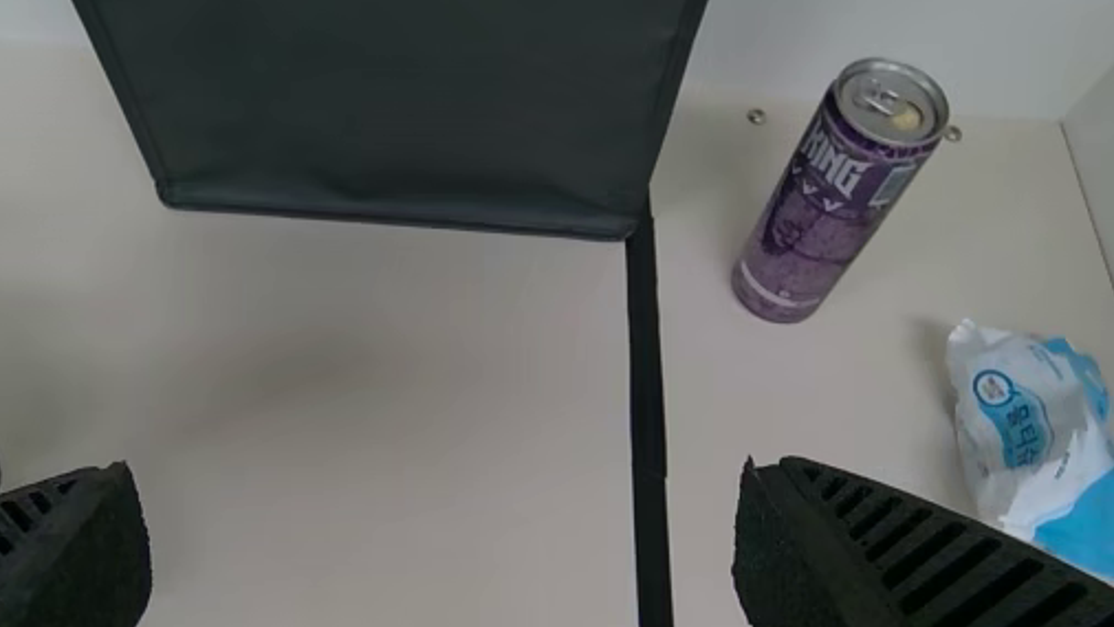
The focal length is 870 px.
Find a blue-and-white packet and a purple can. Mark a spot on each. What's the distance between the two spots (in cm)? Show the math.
Blue-and-white packet: at (1051, 452), depth: about 43.6 cm
Purple can: at (828, 205), depth: about 42.7 cm
Gap in the image plane: about 17.0 cm
Depth gap = 43.6 - 42.7 = 0.9 cm
Distance = sqrt(gap in the image plane^2 + depth gap^2) = sqrt(17.0^2 + 0.9^2) = 17.0 cm
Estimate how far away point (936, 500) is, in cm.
48.6
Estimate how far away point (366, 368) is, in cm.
49.1
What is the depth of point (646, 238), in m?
0.544
